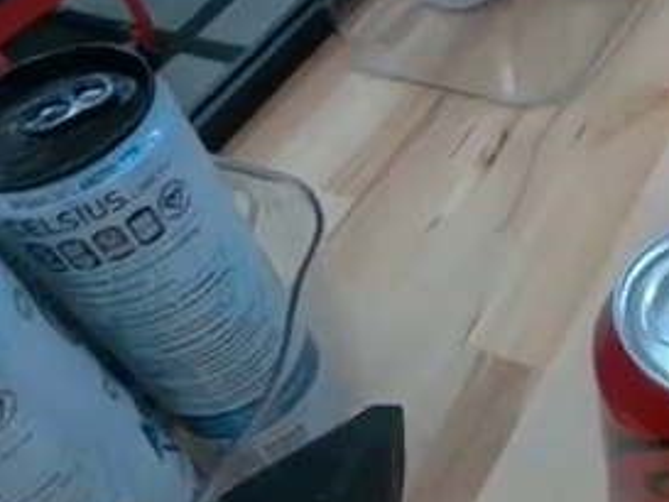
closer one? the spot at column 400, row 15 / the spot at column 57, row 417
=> the spot at column 57, row 417
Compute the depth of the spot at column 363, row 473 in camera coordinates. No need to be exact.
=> 9 centimetres
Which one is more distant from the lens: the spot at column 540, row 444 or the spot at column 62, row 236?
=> the spot at column 540, row 444
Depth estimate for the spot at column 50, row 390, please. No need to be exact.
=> 21 centimetres
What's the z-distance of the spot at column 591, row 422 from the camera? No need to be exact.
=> 29 centimetres
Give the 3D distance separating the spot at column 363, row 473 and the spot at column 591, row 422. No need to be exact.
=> 23 centimetres
